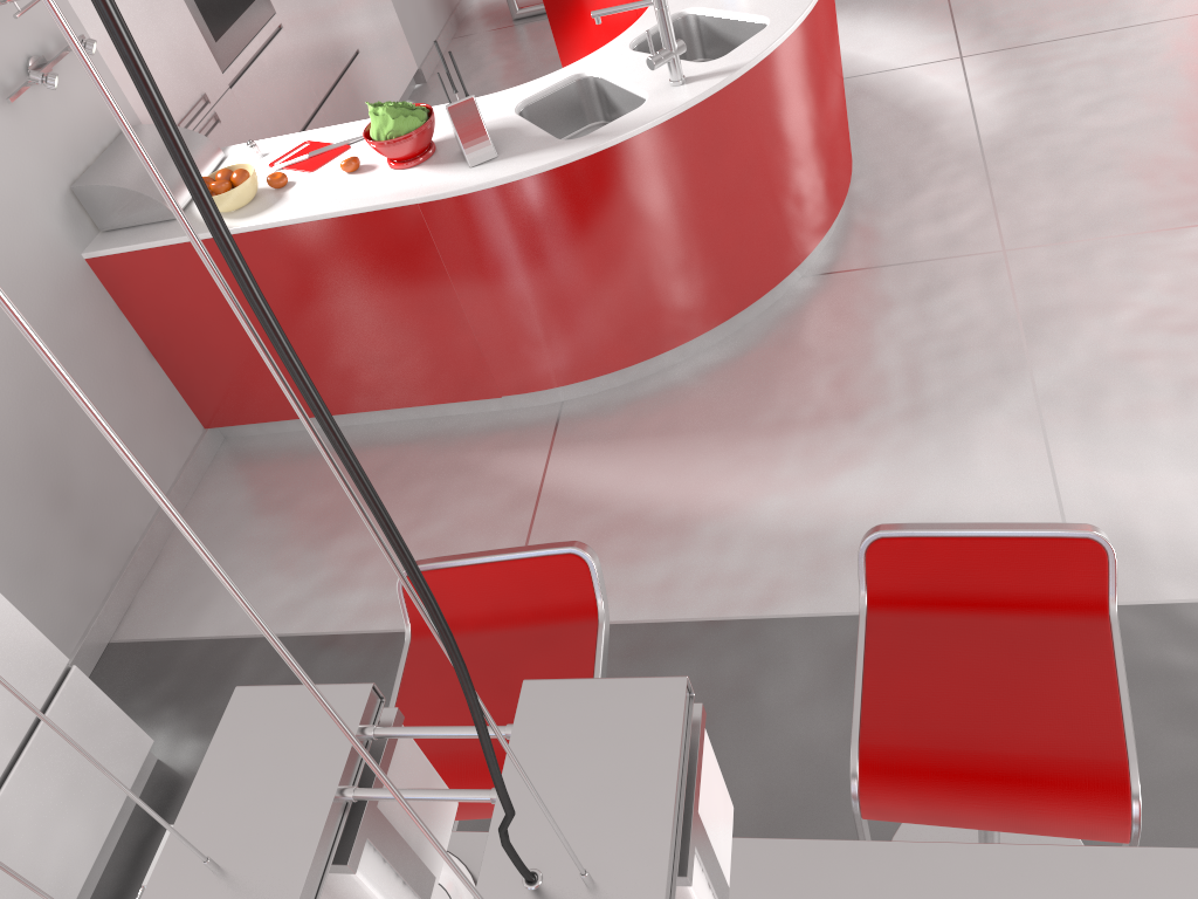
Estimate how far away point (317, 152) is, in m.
3.44
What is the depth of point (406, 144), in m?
3.14
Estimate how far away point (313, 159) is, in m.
3.44
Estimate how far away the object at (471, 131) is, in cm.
306.6
